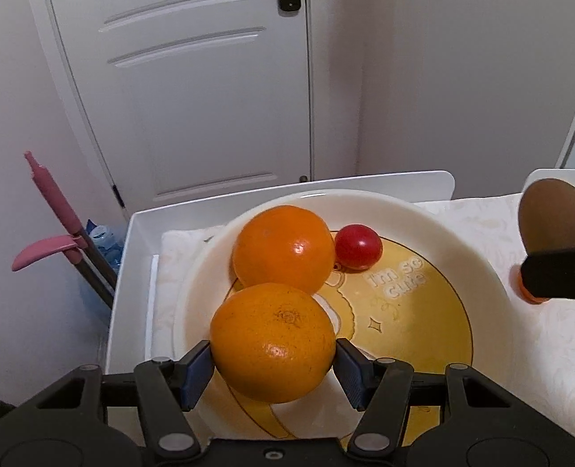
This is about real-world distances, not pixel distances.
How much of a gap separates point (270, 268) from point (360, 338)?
70 millimetres

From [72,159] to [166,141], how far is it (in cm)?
34.0

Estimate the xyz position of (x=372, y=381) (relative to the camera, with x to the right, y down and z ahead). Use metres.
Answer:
(0.029, 0.048, 0.100)

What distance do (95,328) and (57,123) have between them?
2.230ft

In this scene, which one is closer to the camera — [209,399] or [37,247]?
[209,399]

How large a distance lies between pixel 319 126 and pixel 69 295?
3.290 ft

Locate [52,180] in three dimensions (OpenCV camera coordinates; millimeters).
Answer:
(-249, -65, 287)

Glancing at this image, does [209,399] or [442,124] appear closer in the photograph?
[209,399]

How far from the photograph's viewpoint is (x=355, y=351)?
0.405ft

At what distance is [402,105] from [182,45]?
0.672 meters

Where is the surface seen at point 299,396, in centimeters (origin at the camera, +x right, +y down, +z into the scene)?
(0.5, 6.7, 12.6)

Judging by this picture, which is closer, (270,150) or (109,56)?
(109,56)

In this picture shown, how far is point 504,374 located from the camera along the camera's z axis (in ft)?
0.454

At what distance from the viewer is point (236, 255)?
0.629ft

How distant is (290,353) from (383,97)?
1.003 m

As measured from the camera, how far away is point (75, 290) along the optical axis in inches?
32.73

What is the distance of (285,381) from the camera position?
120mm

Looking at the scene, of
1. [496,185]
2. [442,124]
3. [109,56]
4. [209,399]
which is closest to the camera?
[209,399]

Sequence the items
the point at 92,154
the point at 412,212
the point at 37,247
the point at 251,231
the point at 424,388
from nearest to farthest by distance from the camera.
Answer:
the point at 424,388
the point at 251,231
the point at 412,212
the point at 37,247
the point at 92,154

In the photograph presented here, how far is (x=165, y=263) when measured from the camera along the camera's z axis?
0.750 ft

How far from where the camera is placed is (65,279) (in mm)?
788

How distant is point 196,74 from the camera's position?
3.103ft

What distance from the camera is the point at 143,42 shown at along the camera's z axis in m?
0.827
